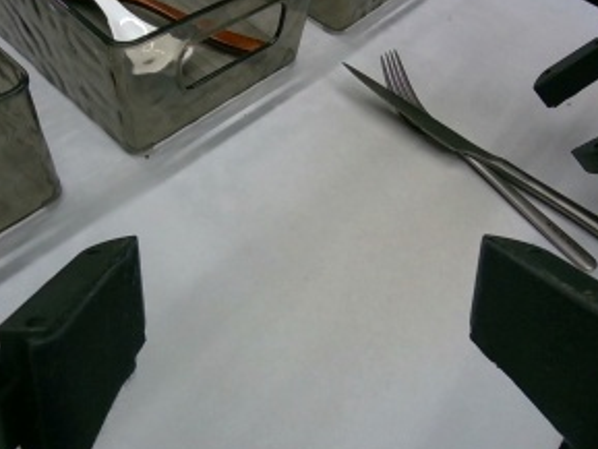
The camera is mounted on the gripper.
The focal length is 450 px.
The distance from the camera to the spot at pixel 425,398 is 217 millimetres.
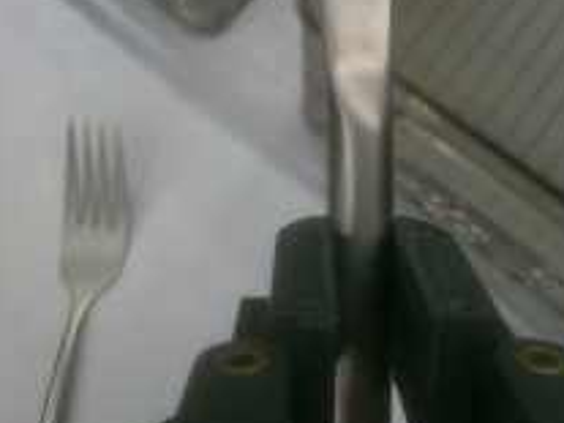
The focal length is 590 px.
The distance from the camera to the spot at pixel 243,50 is 237 millimetres.
